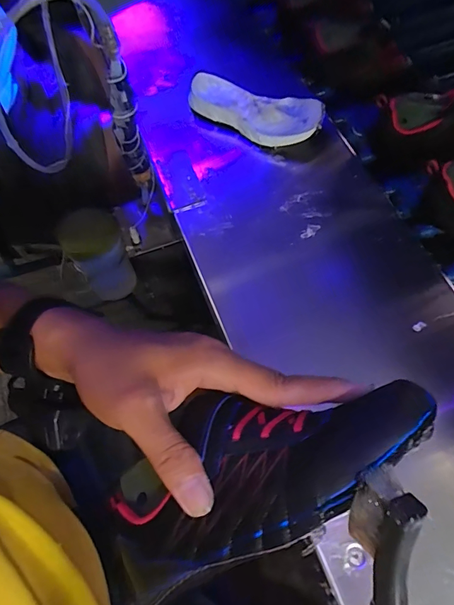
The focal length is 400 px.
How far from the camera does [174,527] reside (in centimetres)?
20.7

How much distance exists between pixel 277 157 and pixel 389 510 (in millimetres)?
435

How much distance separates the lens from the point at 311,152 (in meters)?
0.512

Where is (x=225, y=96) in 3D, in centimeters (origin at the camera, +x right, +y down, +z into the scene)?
(-0.2, -27.9, 53.9)

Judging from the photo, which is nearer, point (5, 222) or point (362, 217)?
point (362, 217)

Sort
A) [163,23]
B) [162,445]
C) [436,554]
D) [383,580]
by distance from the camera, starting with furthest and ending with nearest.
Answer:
[163,23] → [436,554] → [162,445] → [383,580]

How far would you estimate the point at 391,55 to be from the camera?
520mm

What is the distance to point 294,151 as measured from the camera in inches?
19.74

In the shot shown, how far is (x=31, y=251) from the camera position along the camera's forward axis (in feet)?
2.383

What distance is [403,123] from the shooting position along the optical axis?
485mm

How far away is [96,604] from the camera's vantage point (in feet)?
1.026

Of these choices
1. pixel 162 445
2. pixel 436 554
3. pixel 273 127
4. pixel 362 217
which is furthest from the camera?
pixel 273 127

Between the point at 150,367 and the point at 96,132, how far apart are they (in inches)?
22.59

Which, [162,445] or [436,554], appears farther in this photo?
[436,554]

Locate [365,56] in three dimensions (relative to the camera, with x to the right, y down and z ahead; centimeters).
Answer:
(18.4, -32.7, 52.8)

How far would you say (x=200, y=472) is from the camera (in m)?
0.205

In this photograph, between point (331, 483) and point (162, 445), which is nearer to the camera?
point (331, 483)

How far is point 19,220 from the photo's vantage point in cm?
65.4

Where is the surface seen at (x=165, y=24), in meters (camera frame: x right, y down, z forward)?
(-0.097, -0.440, 0.629)

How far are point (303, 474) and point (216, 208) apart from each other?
0.347 m

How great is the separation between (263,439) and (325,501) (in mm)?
44

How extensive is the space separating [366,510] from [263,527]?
0.159 feet

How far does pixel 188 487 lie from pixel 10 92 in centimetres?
69.6
